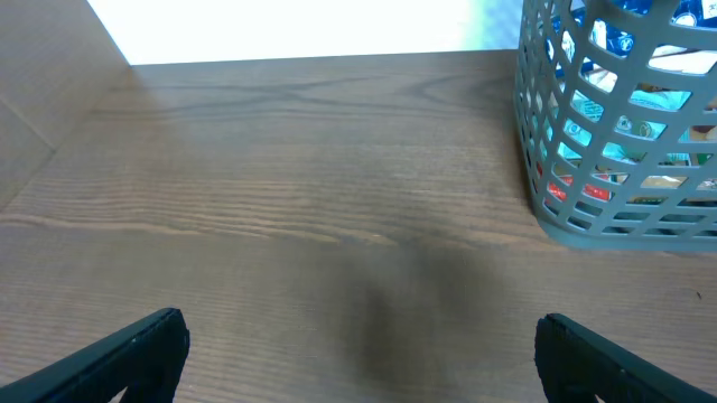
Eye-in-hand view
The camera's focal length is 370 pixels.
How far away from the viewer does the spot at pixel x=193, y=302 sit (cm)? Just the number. 35.6
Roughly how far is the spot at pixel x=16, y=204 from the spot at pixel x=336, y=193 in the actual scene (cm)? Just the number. 43.0
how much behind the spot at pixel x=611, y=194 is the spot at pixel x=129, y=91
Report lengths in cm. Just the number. 34.3
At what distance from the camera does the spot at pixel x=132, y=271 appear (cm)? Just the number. 38.7
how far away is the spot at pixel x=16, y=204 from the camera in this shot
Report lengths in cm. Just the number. 47.4
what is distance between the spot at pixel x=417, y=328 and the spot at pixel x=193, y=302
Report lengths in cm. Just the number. 21.8
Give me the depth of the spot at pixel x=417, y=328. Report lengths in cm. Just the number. 31.6
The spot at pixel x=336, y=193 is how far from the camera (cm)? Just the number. 42.0
